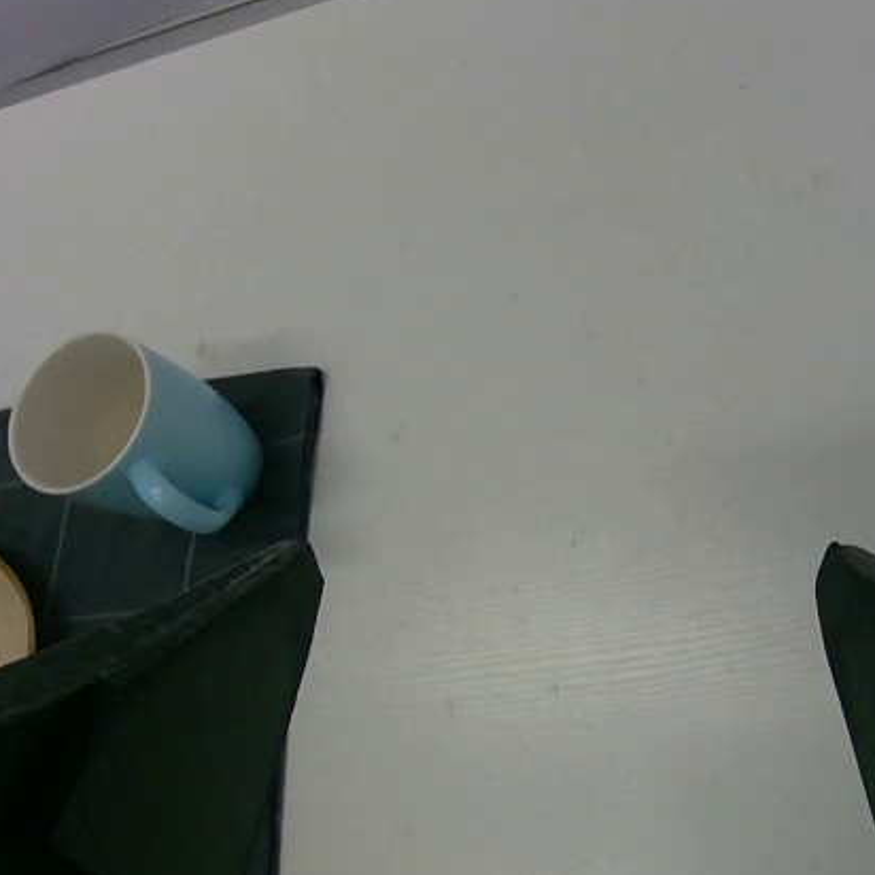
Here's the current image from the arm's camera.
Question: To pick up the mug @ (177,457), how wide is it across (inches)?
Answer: 3.1 inches

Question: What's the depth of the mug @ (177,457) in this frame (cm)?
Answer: 39.1 centimetres

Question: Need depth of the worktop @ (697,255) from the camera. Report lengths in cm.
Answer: 42.7 centimetres

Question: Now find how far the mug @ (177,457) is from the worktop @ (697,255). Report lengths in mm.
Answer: 272 millimetres

